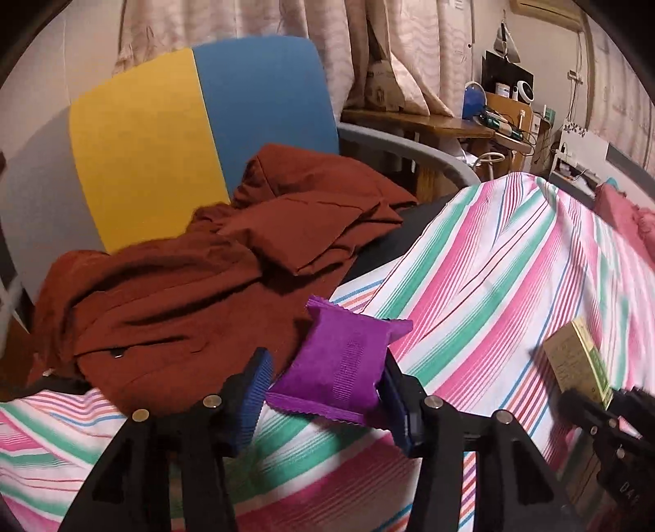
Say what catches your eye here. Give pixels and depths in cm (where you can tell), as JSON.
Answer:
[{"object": "wooden desk", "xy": [430, 123], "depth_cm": 64.1}, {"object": "rust-brown garment", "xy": [213, 285], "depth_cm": 14.7}, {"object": "pink pillow", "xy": [627, 217]}, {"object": "striped cloth", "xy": [491, 285], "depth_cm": 17.2}, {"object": "purple sachet", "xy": [341, 364], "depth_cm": 10.0}]

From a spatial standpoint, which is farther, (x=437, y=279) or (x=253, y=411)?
(x=437, y=279)

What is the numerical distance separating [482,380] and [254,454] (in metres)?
0.134

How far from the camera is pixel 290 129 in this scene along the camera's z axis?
60.5 cm

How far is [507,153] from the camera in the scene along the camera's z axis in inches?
49.19

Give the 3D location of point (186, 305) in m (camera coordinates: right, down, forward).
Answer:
(-0.078, 0.011, 0.130)

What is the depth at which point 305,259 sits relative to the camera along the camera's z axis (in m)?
0.155

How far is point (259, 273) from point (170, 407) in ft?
0.345

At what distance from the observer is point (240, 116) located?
52.1 centimetres

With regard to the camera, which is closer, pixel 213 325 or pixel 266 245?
pixel 213 325

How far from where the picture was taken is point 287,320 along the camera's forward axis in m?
0.146

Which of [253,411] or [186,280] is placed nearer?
[253,411]

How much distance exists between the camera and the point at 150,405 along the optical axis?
0.090 m

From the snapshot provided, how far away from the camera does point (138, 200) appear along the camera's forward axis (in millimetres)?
483

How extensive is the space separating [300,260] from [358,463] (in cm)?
11.9

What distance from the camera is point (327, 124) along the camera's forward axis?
0.654 m

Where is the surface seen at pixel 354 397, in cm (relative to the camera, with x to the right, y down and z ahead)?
(1.3, 4.4, 9.2)

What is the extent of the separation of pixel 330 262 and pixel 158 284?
0.366 ft
